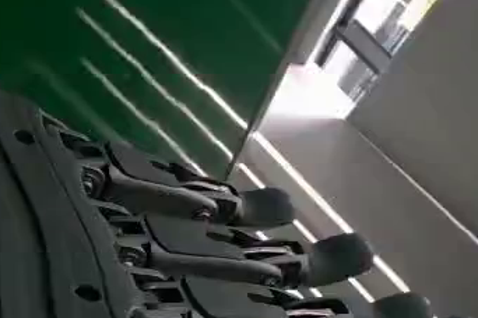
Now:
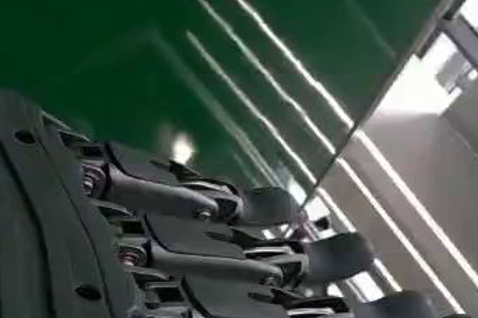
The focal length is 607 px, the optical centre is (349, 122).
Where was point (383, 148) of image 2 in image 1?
[285, 152]
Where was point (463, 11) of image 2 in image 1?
[357, 17]
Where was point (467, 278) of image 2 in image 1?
[385, 275]
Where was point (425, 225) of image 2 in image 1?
[340, 228]
